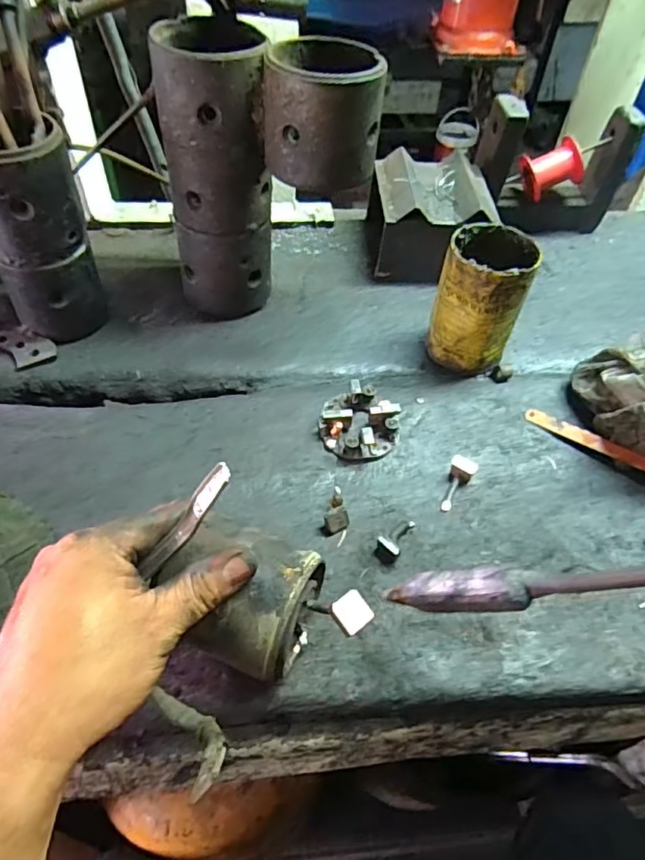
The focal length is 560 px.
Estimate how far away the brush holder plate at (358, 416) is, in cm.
48.3
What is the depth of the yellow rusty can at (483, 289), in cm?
51.6
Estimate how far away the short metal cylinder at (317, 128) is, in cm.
43.5
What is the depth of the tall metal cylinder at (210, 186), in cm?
50.2
